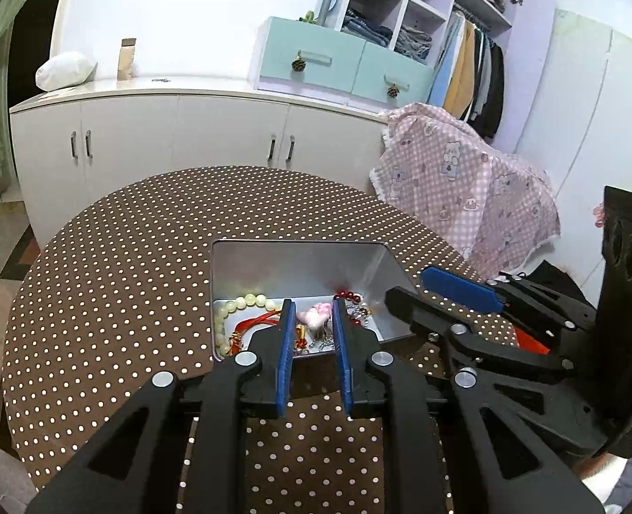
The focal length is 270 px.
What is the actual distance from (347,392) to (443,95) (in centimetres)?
125.6

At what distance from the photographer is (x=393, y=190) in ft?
3.531

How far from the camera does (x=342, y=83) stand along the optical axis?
2.935ft

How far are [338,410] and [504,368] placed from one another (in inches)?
4.81

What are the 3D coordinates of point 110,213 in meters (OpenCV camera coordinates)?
(-0.249, -0.049, 0.258)

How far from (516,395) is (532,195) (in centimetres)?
107.6

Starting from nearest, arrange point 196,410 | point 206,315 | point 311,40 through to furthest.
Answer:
point 196,410 < point 206,315 < point 311,40

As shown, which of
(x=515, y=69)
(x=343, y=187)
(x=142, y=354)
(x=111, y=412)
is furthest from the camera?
(x=515, y=69)

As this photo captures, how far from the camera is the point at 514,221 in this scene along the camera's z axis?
83.2cm

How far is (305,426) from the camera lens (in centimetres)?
15.8

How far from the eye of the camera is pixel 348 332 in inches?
3.75

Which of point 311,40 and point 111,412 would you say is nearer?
point 111,412

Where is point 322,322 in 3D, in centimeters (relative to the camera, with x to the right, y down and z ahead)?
(0.5, 5.4, 22.1)

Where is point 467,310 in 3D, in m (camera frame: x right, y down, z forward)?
(0.180, 0.066, 0.286)

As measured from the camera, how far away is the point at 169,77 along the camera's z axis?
0.886m

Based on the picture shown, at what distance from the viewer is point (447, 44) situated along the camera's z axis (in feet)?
2.728

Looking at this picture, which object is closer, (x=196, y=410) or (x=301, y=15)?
(x=196, y=410)

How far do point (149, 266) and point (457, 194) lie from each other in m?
0.844

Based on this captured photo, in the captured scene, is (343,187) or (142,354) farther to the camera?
(343,187)

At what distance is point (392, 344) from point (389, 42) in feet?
3.783

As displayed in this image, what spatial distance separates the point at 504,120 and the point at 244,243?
4.986 feet

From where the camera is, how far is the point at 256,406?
0.220 ft

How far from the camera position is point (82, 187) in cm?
72.2
